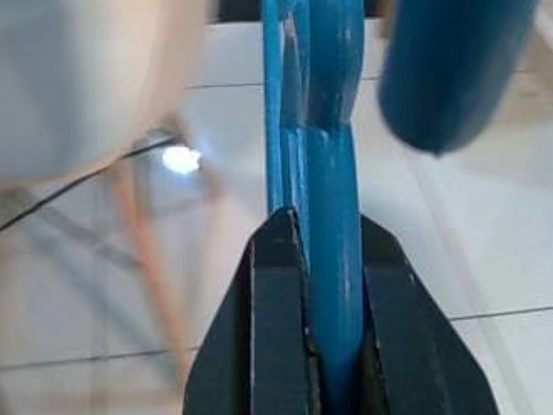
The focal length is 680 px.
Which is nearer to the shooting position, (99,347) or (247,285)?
(247,285)

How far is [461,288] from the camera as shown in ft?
3.383

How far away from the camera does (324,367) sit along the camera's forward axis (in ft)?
0.249

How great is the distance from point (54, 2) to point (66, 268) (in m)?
0.426

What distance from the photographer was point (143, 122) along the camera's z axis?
763 millimetres

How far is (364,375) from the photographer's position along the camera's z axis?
0.247 feet

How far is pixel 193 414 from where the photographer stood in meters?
0.070

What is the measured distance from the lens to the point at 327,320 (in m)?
0.077

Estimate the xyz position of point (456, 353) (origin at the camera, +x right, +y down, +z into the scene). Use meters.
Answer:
(0.020, 0.016, 0.076)

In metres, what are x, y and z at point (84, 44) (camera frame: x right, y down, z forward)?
(-0.224, -0.191, 0.773)

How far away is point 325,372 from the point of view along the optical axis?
7.6cm

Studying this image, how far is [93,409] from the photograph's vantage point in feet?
3.021

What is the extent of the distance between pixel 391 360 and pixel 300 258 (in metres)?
0.020

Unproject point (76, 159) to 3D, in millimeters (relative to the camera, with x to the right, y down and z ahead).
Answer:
(-226, -54, 757)

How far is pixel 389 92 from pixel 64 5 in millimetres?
818

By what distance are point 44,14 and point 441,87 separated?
826 millimetres

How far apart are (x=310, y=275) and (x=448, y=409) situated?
0.067 feet

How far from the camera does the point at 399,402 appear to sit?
0.068 metres

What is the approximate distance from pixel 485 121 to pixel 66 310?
1.004 m
